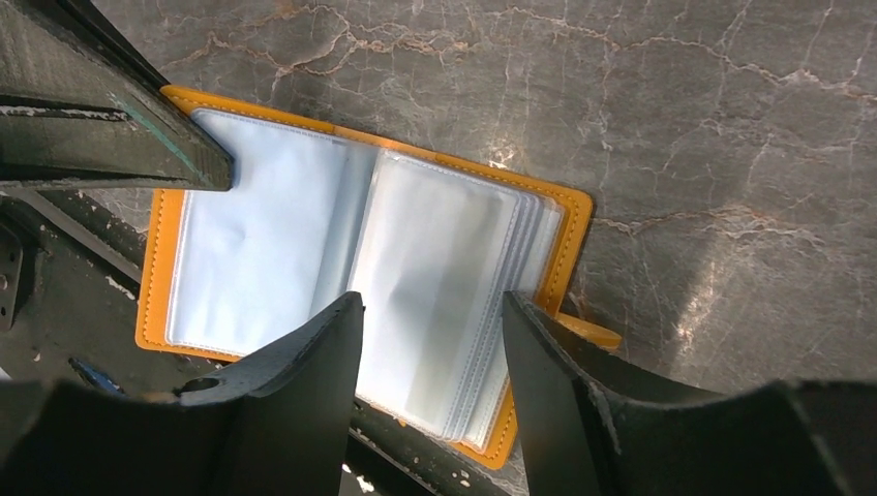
Left or right of the claw is the card holder at x=488, y=454?
Answer: right
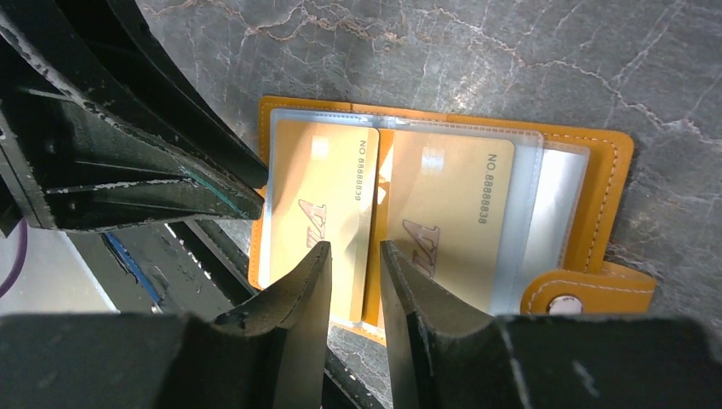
Left or right of the claw is the thin credit card at x=322, y=178?
Answer: left
